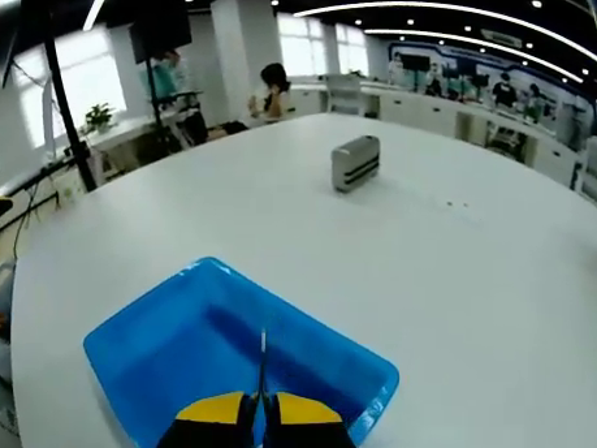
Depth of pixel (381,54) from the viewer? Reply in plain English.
The estimated depth of pixel (381,54) from the camera is 247.8 in.

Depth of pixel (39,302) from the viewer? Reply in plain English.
The estimated depth of pixel (39,302) from the camera is 8.7 in.

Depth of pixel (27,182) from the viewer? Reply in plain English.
The estimated depth of pixel (27,182) from the camera is 16.9 in.

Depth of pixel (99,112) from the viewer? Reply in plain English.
The estimated depth of pixel (99,112) from the camera is 85.3 in.

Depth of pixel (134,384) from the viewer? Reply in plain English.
The estimated depth of pixel (134,384) from the camera is 5.8 in.

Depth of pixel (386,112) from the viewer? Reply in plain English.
The estimated depth of pixel (386,112) from the camera is 96.2 in.

